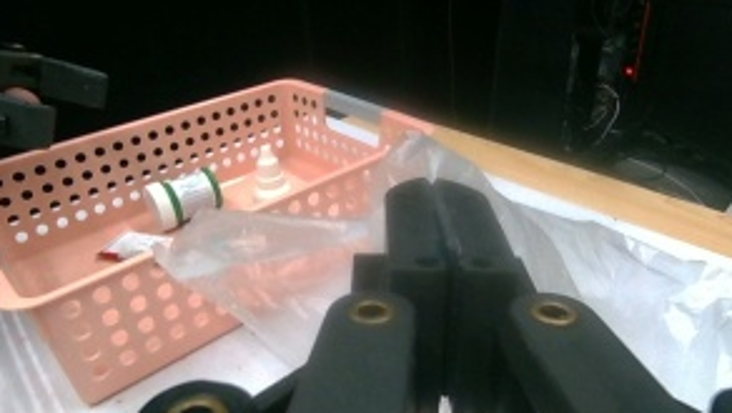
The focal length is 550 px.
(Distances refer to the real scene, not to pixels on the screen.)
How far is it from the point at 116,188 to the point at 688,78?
181.0 cm

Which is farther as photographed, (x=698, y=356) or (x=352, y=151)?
(x=352, y=151)

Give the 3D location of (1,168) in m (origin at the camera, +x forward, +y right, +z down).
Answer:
(0.408, -0.267, -0.028)

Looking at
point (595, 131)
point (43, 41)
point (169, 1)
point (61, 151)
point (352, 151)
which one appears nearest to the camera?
point (61, 151)

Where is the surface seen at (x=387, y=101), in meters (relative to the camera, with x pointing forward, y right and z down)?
(1.520, 0.061, -0.293)

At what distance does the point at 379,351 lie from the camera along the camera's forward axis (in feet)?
0.212

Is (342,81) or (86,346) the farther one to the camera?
(342,81)

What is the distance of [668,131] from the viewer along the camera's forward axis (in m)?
1.831

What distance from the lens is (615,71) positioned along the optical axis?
5.986ft

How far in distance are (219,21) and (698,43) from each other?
144.0cm

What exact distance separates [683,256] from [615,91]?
1626mm

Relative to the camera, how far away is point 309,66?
1452mm

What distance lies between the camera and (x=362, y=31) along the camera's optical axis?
1517 mm

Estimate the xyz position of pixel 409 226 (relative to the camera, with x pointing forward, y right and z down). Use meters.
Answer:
(0.096, 0.008, 0.004)

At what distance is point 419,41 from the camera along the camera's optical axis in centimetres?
147.3

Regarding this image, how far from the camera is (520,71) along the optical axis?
150.6 centimetres

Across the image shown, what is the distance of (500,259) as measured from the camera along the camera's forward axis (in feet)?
0.273

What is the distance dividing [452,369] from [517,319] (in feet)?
0.056

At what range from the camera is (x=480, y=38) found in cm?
145.2

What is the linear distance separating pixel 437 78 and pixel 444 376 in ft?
4.982

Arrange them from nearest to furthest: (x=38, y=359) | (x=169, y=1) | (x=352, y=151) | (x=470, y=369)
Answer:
(x=470, y=369) → (x=38, y=359) → (x=352, y=151) → (x=169, y=1)

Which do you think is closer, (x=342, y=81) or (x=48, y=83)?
(x=48, y=83)

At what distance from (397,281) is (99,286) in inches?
9.60
